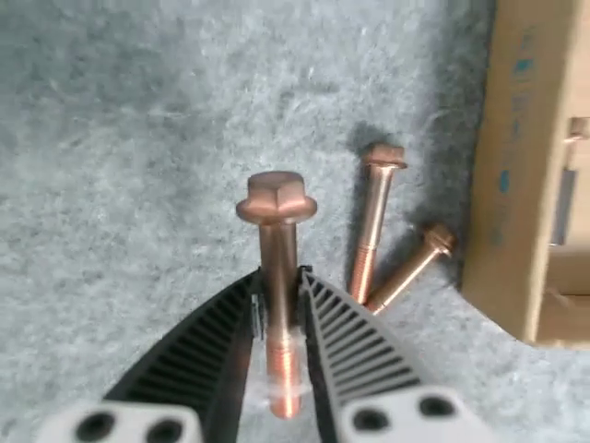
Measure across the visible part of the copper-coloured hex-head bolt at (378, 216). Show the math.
Real size ≈ 6.5 cm
Edge pixels: (371, 282), (386, 144)
Apparent size = sqrt((386 - 371)^2 + (282 - 144)^2) = 139 px
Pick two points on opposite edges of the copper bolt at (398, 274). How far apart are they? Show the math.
Real size ≈ 4.9 cm
Edge pixels: (369, 298), (450, 233)
Apparent size = sqrt((450 - 369)^2 + (298 - 233)^2) = 104 px
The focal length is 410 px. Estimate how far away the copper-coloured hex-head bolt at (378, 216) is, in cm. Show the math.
Depth = focal length * real size / apparent size = 410 * 6.5 / 139 = 19.2 cm
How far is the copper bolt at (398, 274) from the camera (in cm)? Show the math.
Depth = focal length * real size / apparent size = 410 * 4.9 / 104 = 19.3 cm
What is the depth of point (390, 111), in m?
0.19
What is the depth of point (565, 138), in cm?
14.5
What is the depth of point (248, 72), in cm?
18.3
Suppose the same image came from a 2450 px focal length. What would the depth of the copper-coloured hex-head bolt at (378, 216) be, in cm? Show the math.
Depth = focal length * real size / apparent size = 2450 * 6.5 / 139 = 114.6 cm
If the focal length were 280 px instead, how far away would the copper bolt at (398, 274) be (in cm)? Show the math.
Depth = focal length * real size / apparent size = 280 * 4.9 / 104 = 13.2 cm
